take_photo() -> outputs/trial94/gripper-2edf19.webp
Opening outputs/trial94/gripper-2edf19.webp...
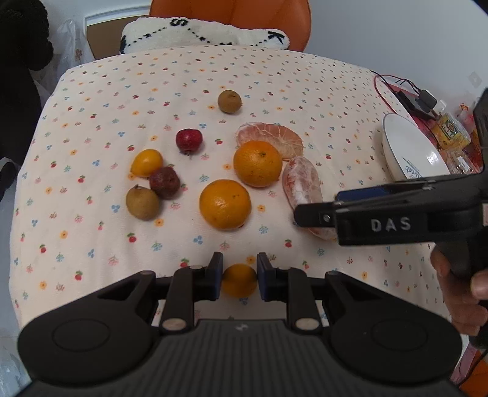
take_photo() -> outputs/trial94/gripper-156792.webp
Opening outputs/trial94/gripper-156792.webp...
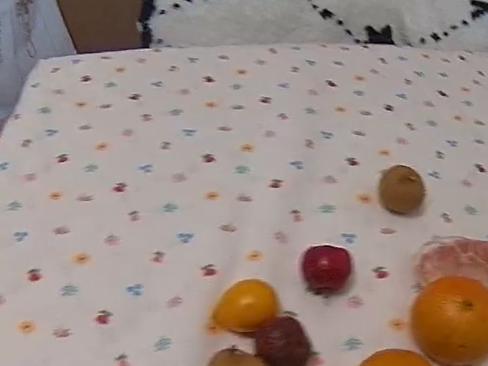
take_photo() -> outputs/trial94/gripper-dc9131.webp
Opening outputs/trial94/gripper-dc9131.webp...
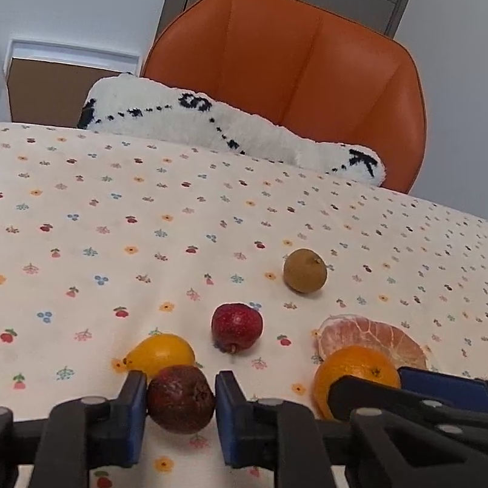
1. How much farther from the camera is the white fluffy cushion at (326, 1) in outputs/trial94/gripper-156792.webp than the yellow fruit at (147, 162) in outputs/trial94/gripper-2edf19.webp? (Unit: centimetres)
47.7 centimeters
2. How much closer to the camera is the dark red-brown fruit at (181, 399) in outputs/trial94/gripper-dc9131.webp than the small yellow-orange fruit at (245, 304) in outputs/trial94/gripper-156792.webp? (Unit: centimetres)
10.0 centimeters
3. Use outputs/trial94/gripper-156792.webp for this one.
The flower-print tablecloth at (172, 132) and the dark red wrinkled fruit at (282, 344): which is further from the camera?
the flower-print tablecloth
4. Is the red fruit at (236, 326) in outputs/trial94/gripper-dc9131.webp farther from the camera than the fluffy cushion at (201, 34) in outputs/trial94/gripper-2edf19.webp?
no
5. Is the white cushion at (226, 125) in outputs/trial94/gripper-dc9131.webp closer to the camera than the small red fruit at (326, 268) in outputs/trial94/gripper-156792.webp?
no
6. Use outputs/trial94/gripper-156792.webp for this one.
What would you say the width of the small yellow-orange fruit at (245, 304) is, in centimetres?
2.9 centimeters
